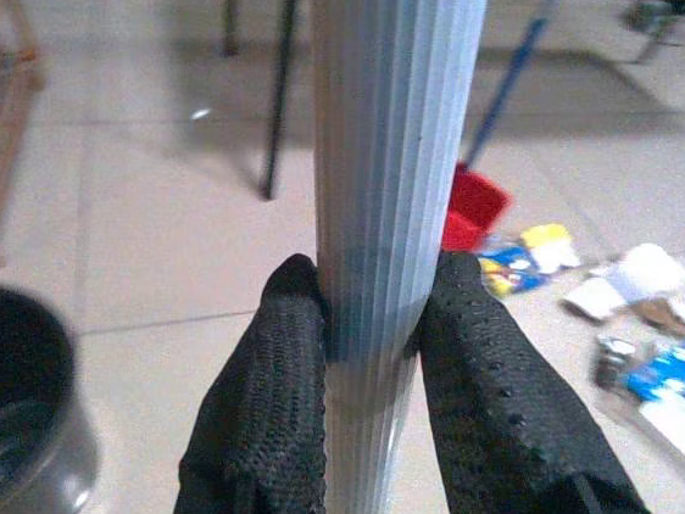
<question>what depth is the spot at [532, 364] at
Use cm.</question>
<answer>6.4 cm</answer>
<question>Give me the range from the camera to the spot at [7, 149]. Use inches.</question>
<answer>37.4 in</answer>
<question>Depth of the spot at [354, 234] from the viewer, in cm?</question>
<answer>7.1 cm</answer>
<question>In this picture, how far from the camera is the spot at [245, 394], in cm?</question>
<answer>6.1 cm</answer>
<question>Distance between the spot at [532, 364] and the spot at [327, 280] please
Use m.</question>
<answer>0.034 m</answer>
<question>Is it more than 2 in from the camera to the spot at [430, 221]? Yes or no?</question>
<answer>yes</answer>
